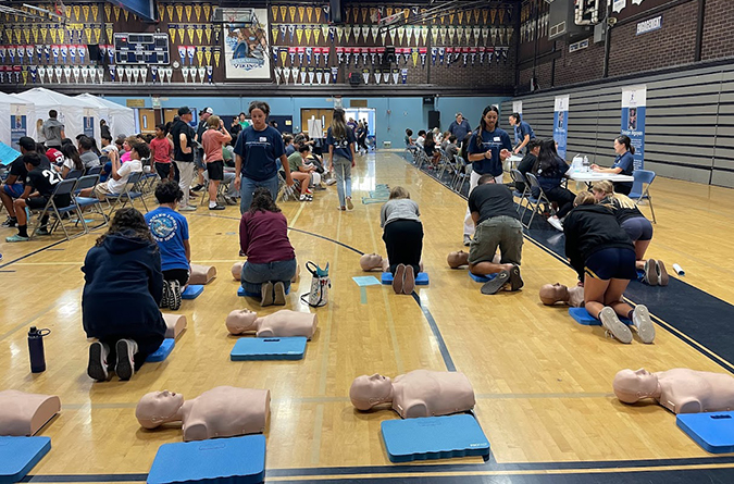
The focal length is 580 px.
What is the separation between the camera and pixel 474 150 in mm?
7172

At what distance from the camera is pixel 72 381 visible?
3703 millimetres

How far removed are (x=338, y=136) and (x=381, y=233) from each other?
6.35ft

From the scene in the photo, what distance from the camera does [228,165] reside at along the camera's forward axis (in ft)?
38.0

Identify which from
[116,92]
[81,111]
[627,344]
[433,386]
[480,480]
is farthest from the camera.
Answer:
[116,92]

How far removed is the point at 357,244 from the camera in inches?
302

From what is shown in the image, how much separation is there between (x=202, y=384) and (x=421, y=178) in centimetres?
1258

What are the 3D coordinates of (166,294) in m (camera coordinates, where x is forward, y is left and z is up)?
(5.03, 1.73, -0.45)

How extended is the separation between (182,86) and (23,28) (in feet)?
23.0

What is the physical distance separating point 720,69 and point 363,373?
1202 cm

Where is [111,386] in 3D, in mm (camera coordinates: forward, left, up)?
(3639, 1599, -905)

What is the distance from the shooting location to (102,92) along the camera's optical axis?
24.6 m

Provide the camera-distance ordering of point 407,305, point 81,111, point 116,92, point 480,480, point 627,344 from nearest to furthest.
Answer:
point 480,480, point 627,344, point 407,305, point 81,111, point 116,92

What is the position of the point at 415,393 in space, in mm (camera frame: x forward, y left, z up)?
(3197, -269, -831)

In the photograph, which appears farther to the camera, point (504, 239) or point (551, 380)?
point (504, 239)

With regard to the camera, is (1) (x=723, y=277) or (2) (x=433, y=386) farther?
(1) (x=723, y=277)

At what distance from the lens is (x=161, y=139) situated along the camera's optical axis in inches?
408

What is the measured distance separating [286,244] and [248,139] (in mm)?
1860

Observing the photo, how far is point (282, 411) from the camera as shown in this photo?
10.8ft

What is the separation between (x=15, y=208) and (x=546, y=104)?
60.7 feet

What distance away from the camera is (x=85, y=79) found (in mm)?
24656

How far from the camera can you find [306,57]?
82.8 ft

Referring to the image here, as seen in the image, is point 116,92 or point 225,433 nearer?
point 225,433
